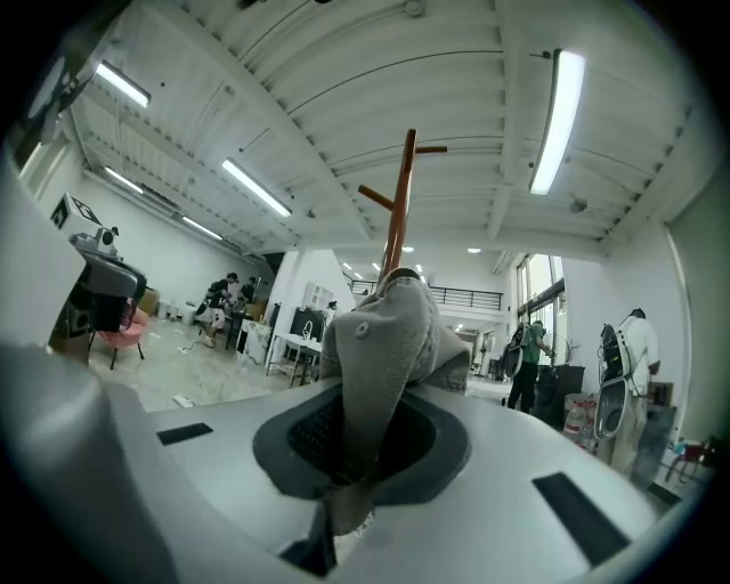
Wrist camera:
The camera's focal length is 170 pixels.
(1) From the camera, how far is point (244, 191)?
Solution: That's 2.36 metres.
(2) Compared with point (411, 244), is point (471, 388) farther from the camera?
Solution: Yes.
(3) How long would a straight line from point (244, 191) to point (307, 264) be?
Solution: Just about 1.92 metres.
(4) How far is point (471, 388) located from point (411, 244)?
Solution: It comes to 3.77 metres.
(5) Range to point (298, 335)?
Solution: Close to 3.15 metres.
(6) Find the distance between point (307, 264) and the camera.
Solution: Its depth is about 3.71 metres.
(7) What distance separates point (235, 184) from the camera?
Solution: 2.21 metres.
